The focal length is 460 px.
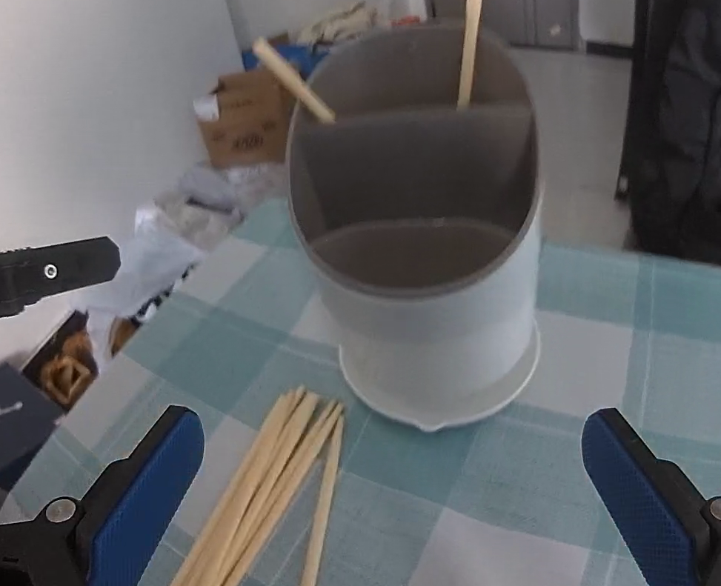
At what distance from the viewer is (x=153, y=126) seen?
1038 millimetres

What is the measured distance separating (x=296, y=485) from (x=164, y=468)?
0.151 meters

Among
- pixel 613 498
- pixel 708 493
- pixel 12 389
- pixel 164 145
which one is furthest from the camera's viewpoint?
pixel 164 145

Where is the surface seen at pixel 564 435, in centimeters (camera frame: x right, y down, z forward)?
(10.5, 7.5, 21.3)

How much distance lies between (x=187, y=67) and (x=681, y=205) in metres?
1.186

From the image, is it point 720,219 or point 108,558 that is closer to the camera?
point 108,558

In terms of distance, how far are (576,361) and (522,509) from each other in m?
0.098

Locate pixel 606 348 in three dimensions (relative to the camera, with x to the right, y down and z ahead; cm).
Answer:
(14.7, 3.5, 24.6)

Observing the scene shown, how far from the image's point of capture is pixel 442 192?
0.672 ft

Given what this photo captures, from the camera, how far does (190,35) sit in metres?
1.041

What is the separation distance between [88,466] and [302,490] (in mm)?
148

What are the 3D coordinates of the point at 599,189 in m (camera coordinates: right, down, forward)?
(0.608, -0.263, 1.034)

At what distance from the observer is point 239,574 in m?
0.187

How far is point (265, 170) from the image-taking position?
1125 mm

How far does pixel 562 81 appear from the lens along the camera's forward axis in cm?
162.3

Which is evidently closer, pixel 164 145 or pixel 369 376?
pixel 369 376

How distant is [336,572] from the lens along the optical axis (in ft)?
0.607

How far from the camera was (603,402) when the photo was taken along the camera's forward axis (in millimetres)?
221

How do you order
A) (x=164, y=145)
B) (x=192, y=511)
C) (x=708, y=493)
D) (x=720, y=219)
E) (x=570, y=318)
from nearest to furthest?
1. (x=708, y=493)
2. (x=192, y=511)
3. (x=570, y=318)
4. (x=720, y=219)
5. (x=164, y=145)

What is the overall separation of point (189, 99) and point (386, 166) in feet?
3.728

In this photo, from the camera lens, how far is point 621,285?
28.0 centimetres

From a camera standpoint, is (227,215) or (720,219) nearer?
(720,219)

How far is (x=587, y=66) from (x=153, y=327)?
215.8 centimetres
